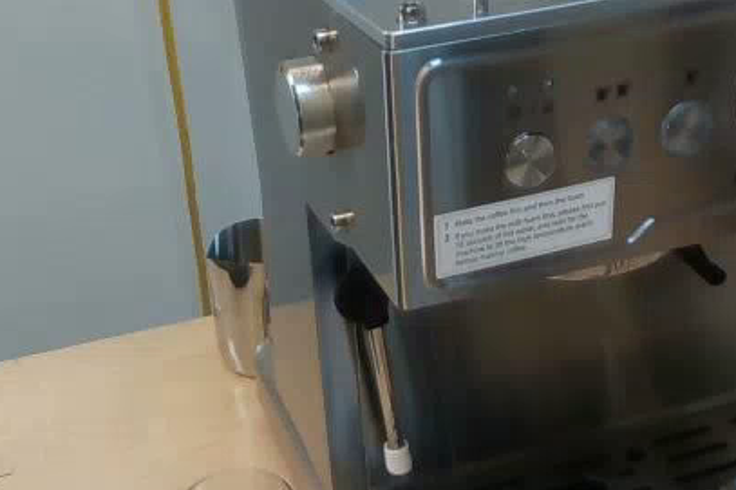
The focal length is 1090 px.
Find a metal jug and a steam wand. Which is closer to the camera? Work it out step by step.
Metal jug: at (237, 295), depth ≈ 74.5 cm
Steam wand: at (378, 384), depth ≈ 52.3 cm
Comparison: 52.3 < 74.5
Closer: steam wand
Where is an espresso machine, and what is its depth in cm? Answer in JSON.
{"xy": [572, 140], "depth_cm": 37.6}
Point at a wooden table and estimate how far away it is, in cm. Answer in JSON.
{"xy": [84, 429], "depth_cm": 73.3}
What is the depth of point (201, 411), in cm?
74.0
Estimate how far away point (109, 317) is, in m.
1.197
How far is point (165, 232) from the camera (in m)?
1.181
